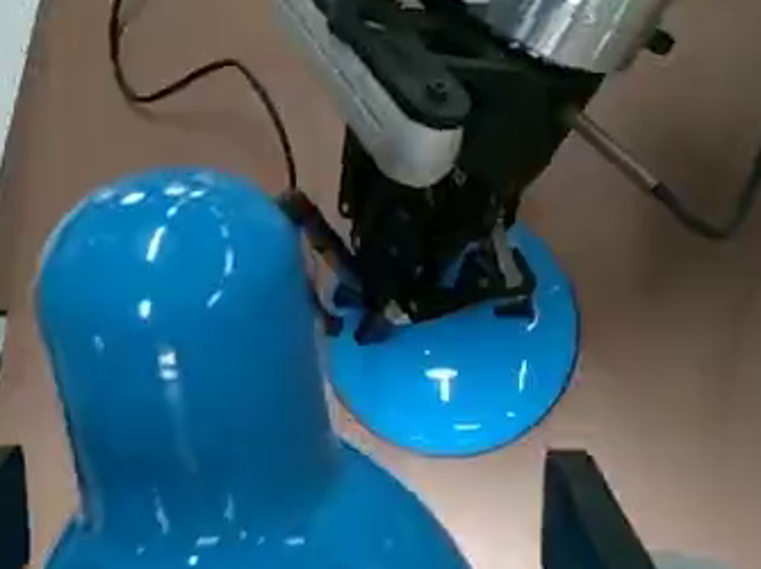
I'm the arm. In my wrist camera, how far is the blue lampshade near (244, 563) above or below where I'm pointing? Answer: down 2.3 cm
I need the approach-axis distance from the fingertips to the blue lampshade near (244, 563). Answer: 0.6 cm
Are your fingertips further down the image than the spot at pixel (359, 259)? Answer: yes
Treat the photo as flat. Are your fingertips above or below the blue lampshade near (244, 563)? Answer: above
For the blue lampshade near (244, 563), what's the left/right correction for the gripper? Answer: left 0.9 cm
